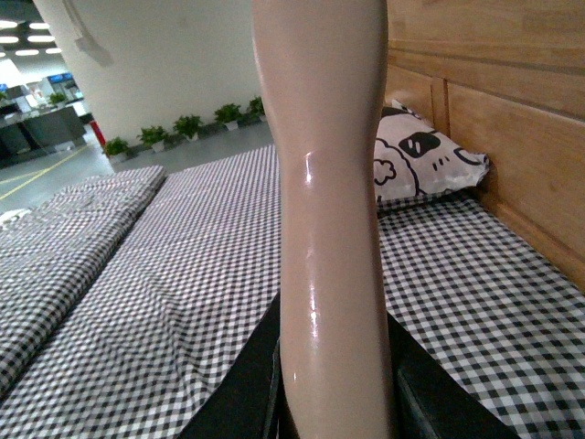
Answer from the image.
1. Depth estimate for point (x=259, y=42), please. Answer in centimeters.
10.5 centimeters.
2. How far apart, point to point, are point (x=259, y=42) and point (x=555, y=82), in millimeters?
I get 573 millimeters.
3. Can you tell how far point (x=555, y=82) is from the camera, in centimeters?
Approximately 50.8 centimeters.
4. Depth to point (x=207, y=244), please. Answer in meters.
Looks like 0.988 meters.
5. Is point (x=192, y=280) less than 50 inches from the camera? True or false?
true
